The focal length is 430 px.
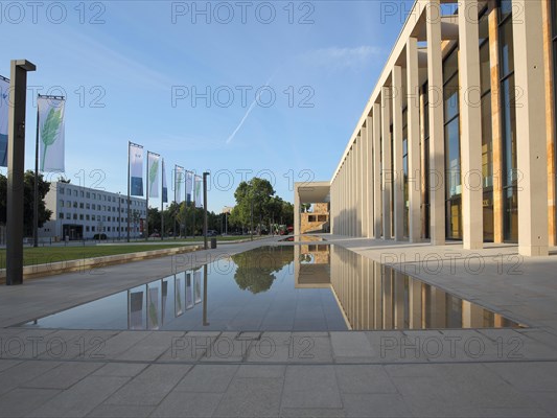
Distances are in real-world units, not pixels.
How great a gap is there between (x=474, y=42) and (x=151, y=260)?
16.9 m

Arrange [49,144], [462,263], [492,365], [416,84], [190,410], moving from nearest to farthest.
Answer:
[190,410]
[492,365]
[462,263]
[49,144]
[416,84]

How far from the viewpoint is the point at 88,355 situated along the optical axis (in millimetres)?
4762

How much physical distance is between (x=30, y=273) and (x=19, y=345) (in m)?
7.50

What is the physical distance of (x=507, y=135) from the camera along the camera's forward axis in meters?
21.0

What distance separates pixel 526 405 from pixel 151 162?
135 ft

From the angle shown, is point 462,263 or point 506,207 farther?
point 506,207

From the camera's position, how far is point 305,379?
154 inches

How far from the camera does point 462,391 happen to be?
11.8 feet

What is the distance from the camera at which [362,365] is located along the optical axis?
14.1ft

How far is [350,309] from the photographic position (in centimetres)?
720

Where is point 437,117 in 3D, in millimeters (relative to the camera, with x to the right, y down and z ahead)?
(8270, -4760, 22249)

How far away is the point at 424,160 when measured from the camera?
3250 cm

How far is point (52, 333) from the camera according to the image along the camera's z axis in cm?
571

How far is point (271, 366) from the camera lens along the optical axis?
4.30m

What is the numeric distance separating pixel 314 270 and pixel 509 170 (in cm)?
1266

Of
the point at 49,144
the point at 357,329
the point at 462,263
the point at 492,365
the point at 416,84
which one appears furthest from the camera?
the point at 416,84

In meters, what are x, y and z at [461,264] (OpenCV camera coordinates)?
(5.46, 1.67, 12.76)

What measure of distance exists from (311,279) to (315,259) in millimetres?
6985

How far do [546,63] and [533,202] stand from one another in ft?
24.0

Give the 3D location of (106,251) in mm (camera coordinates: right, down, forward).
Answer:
(-9577, 2351, 23537)

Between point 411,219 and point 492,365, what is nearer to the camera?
point 492,365

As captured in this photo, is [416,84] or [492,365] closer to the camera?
[492,365]
